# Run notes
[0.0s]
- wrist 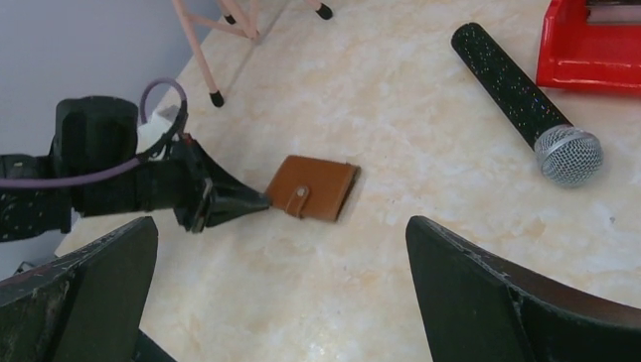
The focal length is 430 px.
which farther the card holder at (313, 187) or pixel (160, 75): Pixel (160, 75).
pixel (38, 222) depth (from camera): 37cm.
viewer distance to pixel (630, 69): 39cm.
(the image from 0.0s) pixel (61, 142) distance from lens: 36cm.
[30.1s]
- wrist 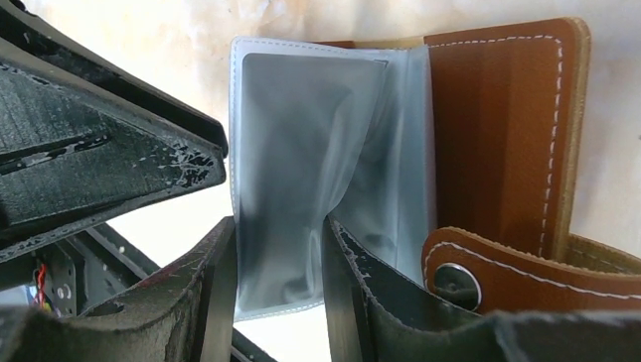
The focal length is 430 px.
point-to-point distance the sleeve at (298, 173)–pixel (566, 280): 8cm.
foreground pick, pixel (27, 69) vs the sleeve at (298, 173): Pixel (27, 69).
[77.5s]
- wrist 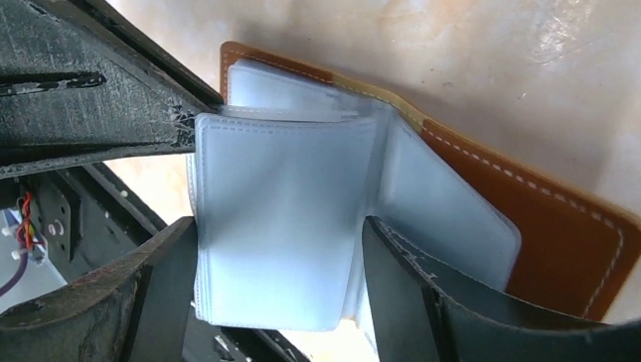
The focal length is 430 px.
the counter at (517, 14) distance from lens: 12cm.
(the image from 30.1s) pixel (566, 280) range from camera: 9cm.
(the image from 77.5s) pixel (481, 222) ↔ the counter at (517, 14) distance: 6cm.
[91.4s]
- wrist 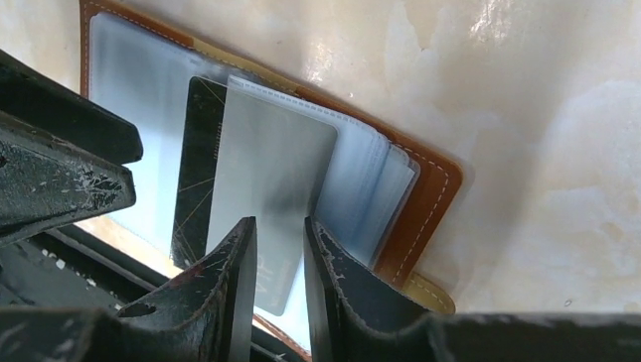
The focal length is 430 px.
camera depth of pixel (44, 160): 11cm.
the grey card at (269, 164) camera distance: 15cm.
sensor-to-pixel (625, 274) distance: 11cm.
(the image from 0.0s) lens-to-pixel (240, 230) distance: 55cm.
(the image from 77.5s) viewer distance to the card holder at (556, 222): 13cm.
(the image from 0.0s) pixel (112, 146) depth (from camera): 38cm.
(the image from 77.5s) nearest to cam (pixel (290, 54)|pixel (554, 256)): Pixel (554, 256).
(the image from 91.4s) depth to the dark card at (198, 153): 16cm.
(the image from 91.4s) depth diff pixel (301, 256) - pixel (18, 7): -5cm.
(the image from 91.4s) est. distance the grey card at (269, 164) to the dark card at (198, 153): 3cm.
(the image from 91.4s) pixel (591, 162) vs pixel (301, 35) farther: Pixel (301, 35).
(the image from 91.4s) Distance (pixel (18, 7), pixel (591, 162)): 26cm.
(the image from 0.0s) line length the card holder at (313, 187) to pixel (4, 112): 54cm.
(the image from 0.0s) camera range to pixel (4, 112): 65cm.
